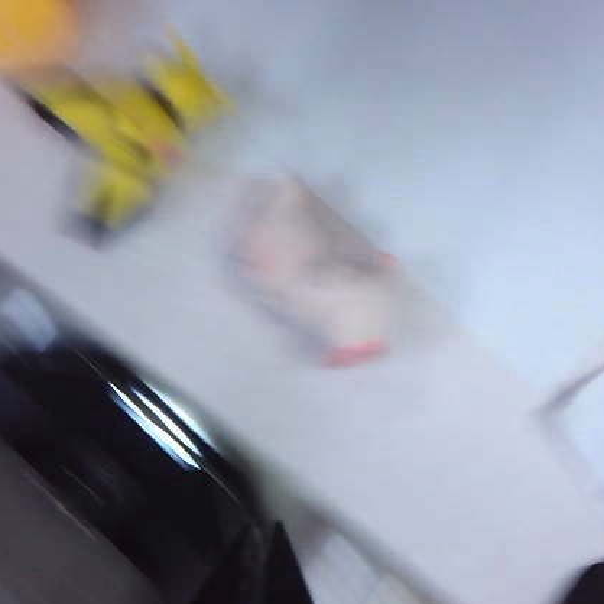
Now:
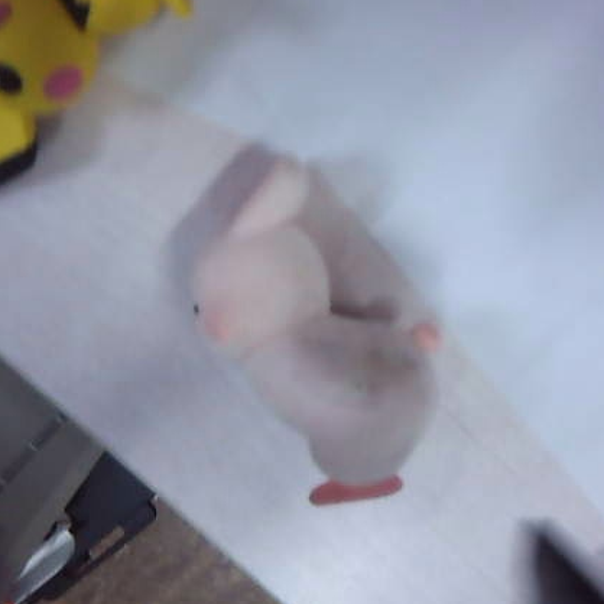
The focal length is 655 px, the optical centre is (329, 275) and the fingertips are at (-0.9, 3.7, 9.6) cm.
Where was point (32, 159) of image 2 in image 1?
[151, 210]
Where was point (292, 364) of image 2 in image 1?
[308, 279]
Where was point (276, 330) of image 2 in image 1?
[300, 262]
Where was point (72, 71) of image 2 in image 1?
[177, 150]
